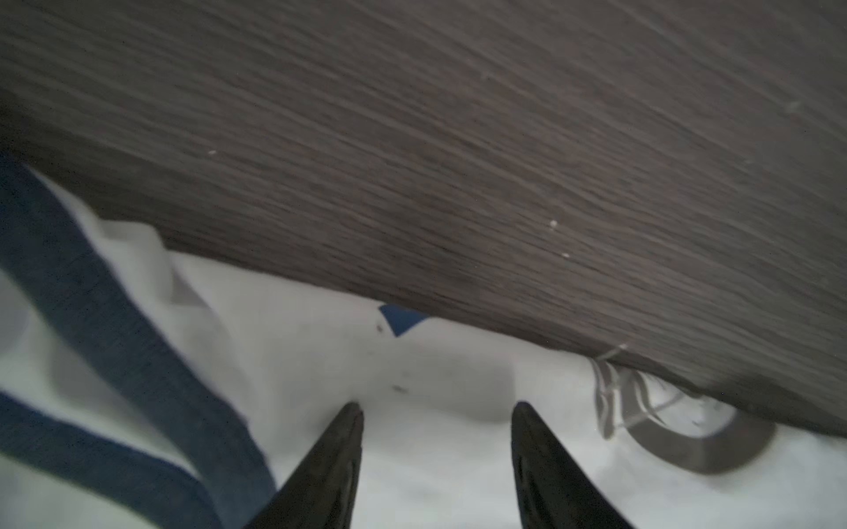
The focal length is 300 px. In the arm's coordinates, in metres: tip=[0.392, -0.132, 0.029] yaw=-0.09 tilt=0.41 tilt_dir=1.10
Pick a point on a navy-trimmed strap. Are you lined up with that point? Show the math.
Navy-trimmed strap: at (95, 474)
Spot straight below the gripper: (424, 413)
Offset right in the picture ~ -0.101 m
Offset up in the picture ~ -0.010 m
Picture right, in the arm's axes = (cos(yaw), sin(yaw)) = (cos(-0.09), sin(-0.09)) = (0.996, -0.090)
Picture up, in the arm's axes = (-sin(yaw), cos(yaw)) = (0.090, 0.996)
Move = offset right * picture right + offset up * picture up = -0.101 * (0.996, -0.090) + (-0.010) * (0.090, 0.996) = (-0.101, -0.001) m
New position = tip + move = (0.392, -0.132) + (-0.101, -0.001) = (0.291, -0.133) m
Length of the move = sqrt((-0.101)**2 + (-0.001)**2) = 0.101 m
Lined up (within 0.02 m)? 0.101 >= 0.02, so no
